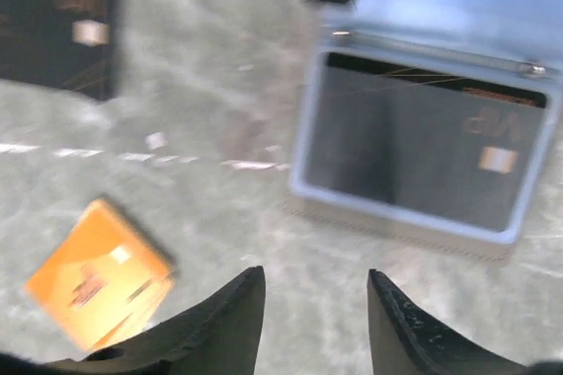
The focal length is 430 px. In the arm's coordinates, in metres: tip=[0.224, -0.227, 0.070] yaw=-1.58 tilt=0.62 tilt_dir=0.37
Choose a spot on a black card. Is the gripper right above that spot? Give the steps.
Black card: at (33, 36)
Spot straight below the gripper: (351, 230)
Offset right in the image ≈ -0.153 m
Offset up in the image ≈ 0.087 m
Image right, in the arm's axes = (cos(yaw), sin(yaw)) = (cos(-1.58), sin(-1.58)) = (-0.009, -1.000)
Image up, in the arm's axes = (-sin(yaw), cos(yaw)) = (1.000, -0.009)
Move = offset right × image right + offset up × image up = -0.153 × (-0.009, -1.000) + 0.087 × (1.000, -0.009) = (0.088, 0.152) m
Goal = tip + move = (0.224, -0.227) + (0.088, 0.152) = (0.312, -0.075) m
Distance to move = √(0.088² + 0.152²) = 0.176 m
Lined up (within 0.02 m)? 0.176 ≥ 0.02, so no
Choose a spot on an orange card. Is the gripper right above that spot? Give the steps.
Orange card: at (102, 284)
Spot straight below the gripper: (351, 230)
Offset right in the image ≈ -0.142 m
Offset up in the image ≈ -0.043 m
Image right, in the arm's axes = (cos(yaw), sin(yaw)) = (cos(-1.58), sin(-1.58)) = (-0.009, -1.000)
Image up, in the arm's axes = (-sin(yaw), cos(yaw)) = (1.000, -0.009)
Move = offset right × image right + offset up × image up = -0.142 × (-0.009, -1.000) + (-0.043) × (1.000, -0.009) = (-0.042, 0.142) m
Goal = tip + move = (0.224, -0.227) + (-0.042, 0.142) = (0.182, -0.085) m
Distance to move = √((-0.042)² + 0.142²) = 0.148 m
Lined up (within 0.02 m)? 0.148 ≥ 0.02, so no
